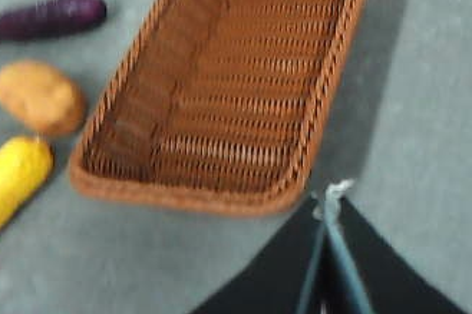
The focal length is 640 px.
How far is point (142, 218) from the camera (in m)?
0.514
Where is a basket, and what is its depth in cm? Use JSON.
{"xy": [205, 122], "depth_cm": 54.9}
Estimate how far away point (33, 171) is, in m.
0.542
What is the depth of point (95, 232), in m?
0.518
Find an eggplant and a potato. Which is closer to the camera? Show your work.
Eggplant: pixel (69, 13), depth ≈ 64.9 cm
Potato: pixel (30, 89), depth ≈ 56.8 cm
Compare the depths: 56.8 < 64.9
Answer: potato
